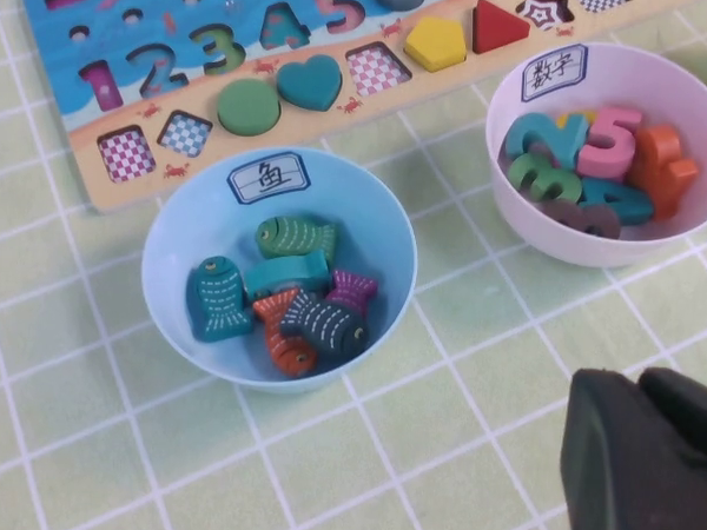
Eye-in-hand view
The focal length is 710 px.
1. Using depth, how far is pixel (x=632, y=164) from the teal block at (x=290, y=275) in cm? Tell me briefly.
18.0 centimeters or so.
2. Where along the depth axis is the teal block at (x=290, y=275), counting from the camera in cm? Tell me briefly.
32.4 centimeters or so.
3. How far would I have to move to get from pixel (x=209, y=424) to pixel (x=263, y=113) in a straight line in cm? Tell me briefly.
Estimated: 16.9 centimeters.
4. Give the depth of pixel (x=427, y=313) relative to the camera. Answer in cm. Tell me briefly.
Close to 33.7 centimeters.
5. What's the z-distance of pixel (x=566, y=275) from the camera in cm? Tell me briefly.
About 34.9 centimeters.
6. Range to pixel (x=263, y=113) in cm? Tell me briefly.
I'd estimate 38.5 centimeters.
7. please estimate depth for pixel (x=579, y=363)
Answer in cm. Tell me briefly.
32.6 centimeters, roughly.
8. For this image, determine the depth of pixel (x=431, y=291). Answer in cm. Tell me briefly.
About 34.3 centimeters.
